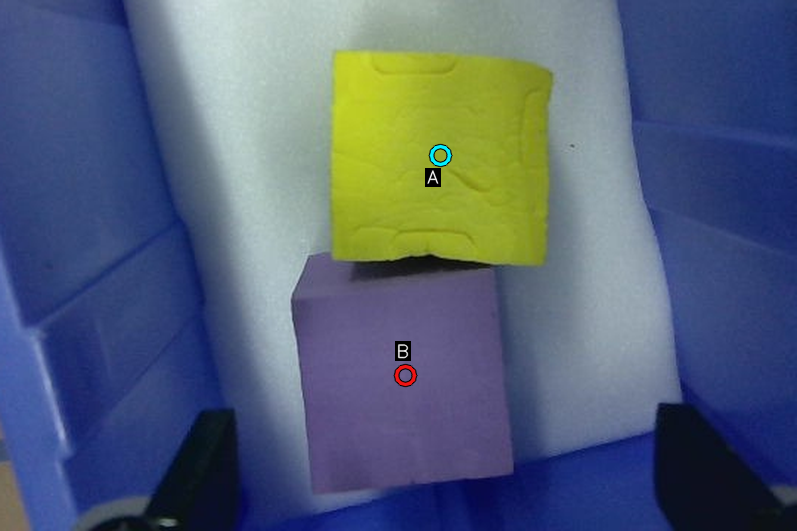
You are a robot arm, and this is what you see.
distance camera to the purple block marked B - 19.1 centimeters
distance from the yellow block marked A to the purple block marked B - 6.2 centimeters
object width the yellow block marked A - 6.0 centimeters
